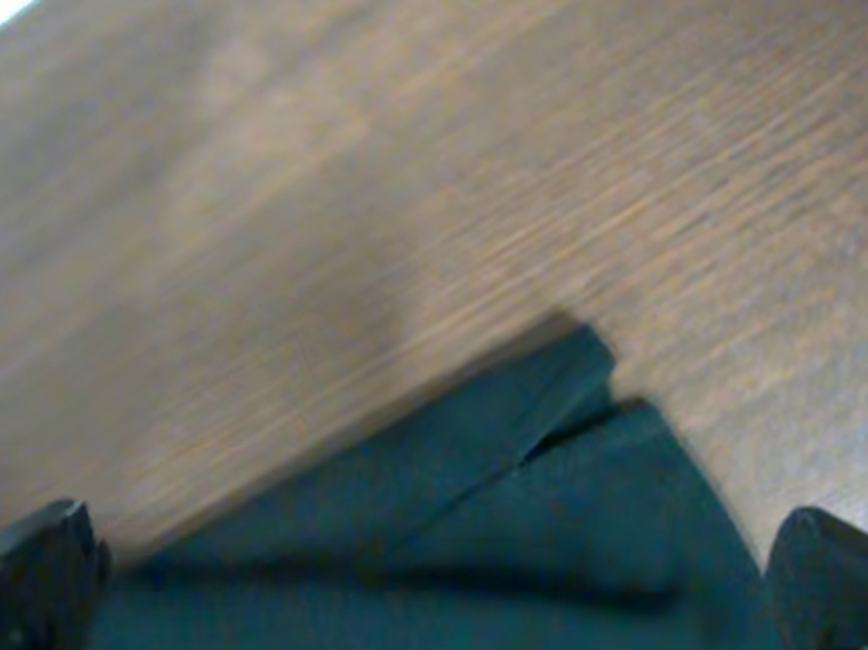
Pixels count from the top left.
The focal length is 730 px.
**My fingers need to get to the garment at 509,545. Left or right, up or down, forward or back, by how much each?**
Right: 22 mm / down: 93 mm / forward: 93 mm

